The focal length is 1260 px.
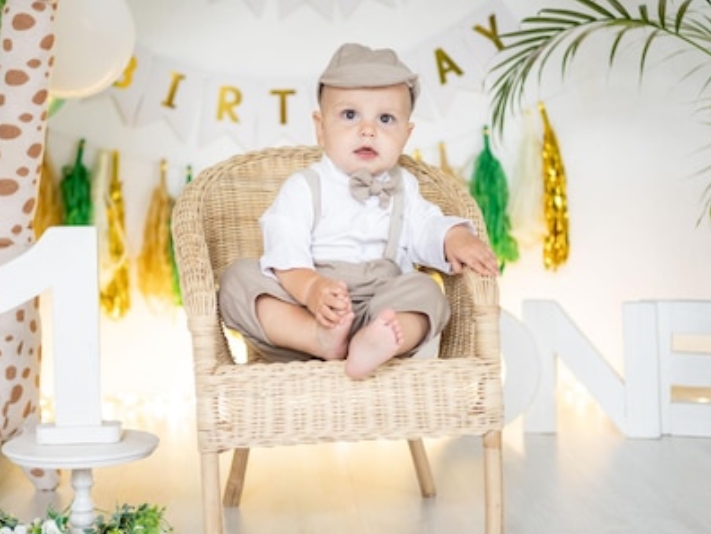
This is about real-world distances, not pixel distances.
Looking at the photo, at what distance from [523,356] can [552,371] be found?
134mm

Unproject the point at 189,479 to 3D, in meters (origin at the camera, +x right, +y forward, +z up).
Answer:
(-0.37, 2.79, -0.47)

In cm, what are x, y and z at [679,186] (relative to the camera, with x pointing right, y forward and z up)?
(96, 378, 24)

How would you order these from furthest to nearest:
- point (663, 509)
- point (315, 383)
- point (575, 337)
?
point (575, 337), point (663, 509), point (315, 383)

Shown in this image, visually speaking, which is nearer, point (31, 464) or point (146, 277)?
point (31, 464)

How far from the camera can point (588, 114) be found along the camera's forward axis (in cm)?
375

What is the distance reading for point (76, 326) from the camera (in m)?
2.20

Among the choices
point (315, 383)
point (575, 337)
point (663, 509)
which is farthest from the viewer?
point (575, 337)

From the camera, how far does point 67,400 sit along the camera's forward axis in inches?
86.8

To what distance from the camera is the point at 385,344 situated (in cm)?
205

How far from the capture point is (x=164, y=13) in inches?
142

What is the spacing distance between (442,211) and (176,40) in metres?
1.34

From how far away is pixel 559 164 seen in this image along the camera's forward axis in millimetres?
3701

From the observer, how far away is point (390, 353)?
6.76 ft

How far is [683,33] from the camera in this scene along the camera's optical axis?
12.0 ft

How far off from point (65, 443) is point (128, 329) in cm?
149

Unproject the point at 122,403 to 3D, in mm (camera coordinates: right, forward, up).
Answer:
(-670, 3634, -393)

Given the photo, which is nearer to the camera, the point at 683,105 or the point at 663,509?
the point at 663,509

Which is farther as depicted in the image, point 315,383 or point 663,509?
point 663,509

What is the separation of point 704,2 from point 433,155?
917mm

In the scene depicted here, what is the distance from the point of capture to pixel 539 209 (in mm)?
3723

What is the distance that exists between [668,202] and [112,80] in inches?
67.4

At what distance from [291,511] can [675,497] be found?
78 centimetres
